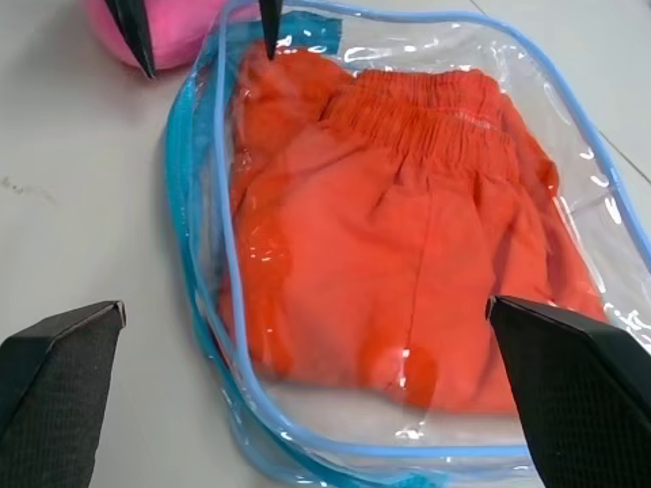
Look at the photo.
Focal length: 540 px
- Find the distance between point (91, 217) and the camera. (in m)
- It's roughly 0.230 metres from the lens.
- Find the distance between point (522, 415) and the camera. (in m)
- It's roughly 0.092 metres from the lens.
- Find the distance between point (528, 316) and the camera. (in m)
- It's roughly 0.091 metres from the lens.
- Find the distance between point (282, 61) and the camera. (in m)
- It's roughly 0.287 metres from the lens.
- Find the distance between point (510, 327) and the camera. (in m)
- It's roughly 0.097 metres from the lens.
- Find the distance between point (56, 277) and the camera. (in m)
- It's roughly 0.208 metres from the lens.
